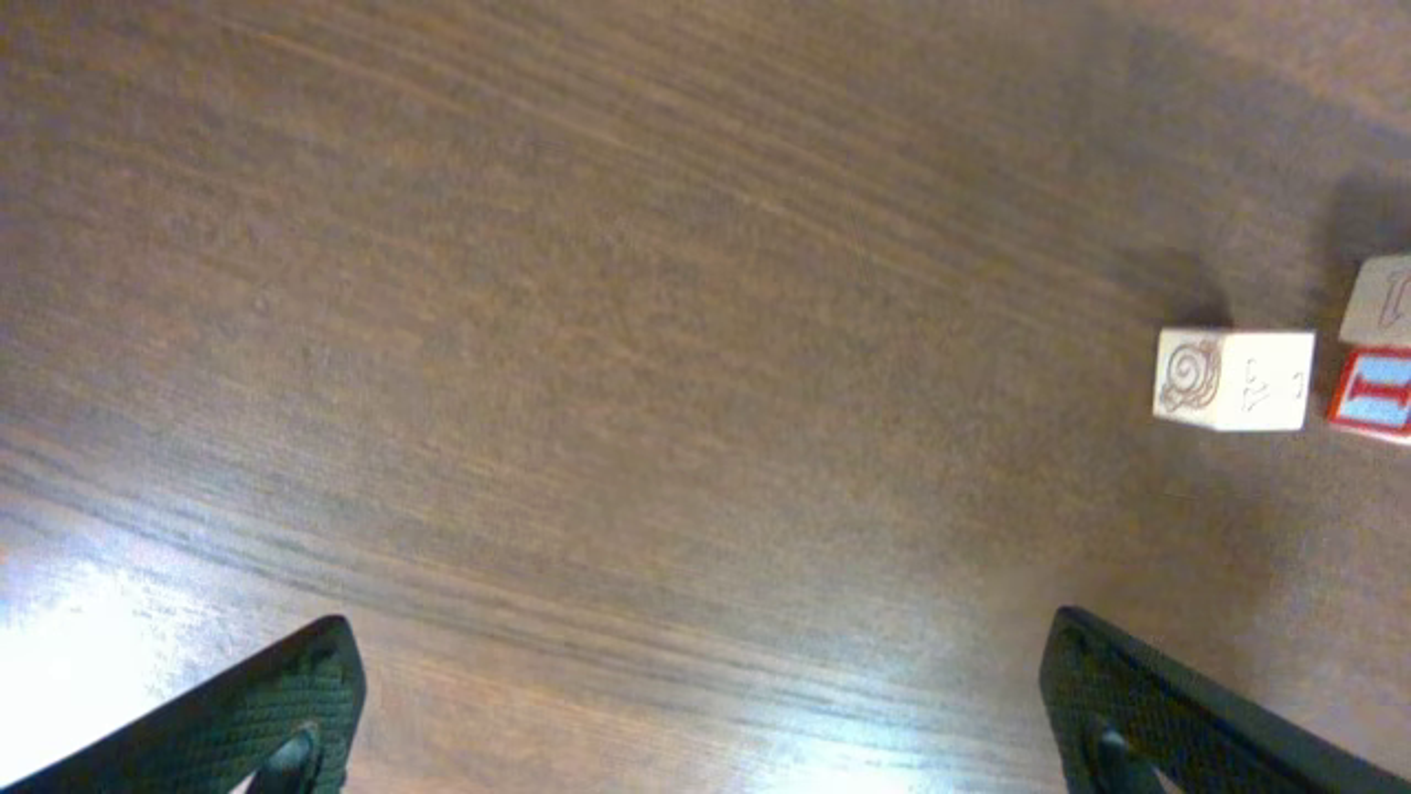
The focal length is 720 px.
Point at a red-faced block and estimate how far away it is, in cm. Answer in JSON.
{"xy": [1370, 409], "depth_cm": 24.3}
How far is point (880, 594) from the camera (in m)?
0.253
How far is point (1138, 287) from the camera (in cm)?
24.6
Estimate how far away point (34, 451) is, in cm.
22.1
